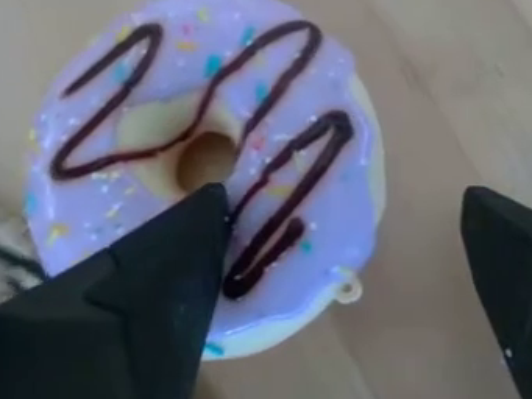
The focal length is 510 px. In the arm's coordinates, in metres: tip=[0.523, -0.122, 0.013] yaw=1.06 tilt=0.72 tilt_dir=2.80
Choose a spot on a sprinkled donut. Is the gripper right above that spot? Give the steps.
Sprinkled donut: pixel (211, 92)
Spot straight below the gripper: (343, 222)
Gap right in the image ≈ -0.025 m
Gap up in the image ≈ 0.024 m
Image right, in the arm's axes = (cos(yaw), sin(yaw)) = (cos(1.06), sin(1.06)) = (0.489, 0.872)
Image up, in the arm's axes = (-sin(yaw), cos(yaw)) = (-0.872, 0.489)
Move = gap right * image right + gap up * image up = -0.025 * (0.489, 0.872) + 0.024 * (-0.872, 0.489) = (-0.033, -0.010) m
New position = tip + move = (0.523, -0.122) + (-0.033, -0.010) = (0.490, -0.132) m
Distance to move = sqrt((-0.033)^2 + (-0.010)^2) = 0.034 m
Lined up (within 0.02 m)? 0.034 >= 0.02, so no
